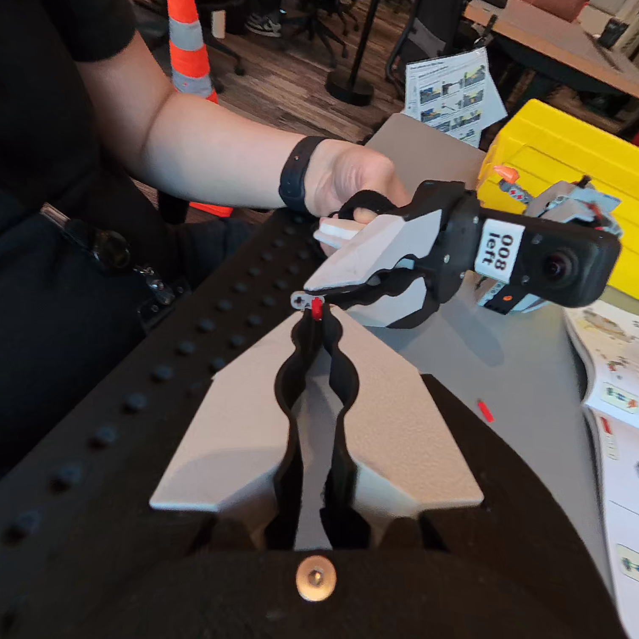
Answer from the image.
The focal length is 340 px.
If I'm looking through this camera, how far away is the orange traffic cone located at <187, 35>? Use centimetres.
98
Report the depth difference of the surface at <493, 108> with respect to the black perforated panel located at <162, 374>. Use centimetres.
125
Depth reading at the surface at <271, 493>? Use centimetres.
7
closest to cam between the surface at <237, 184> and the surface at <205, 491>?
surface at <205, 491>
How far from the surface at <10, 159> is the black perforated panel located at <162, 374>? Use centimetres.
15
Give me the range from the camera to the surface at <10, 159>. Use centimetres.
20
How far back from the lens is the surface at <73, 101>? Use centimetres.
23
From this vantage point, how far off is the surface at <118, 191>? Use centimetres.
28
